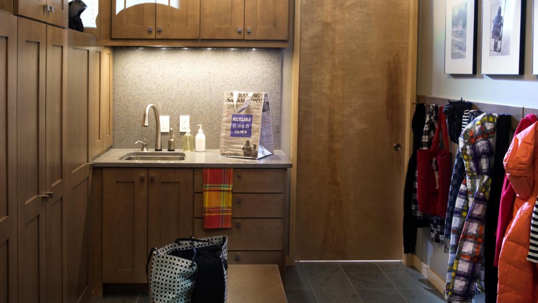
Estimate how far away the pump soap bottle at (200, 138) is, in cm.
416.8
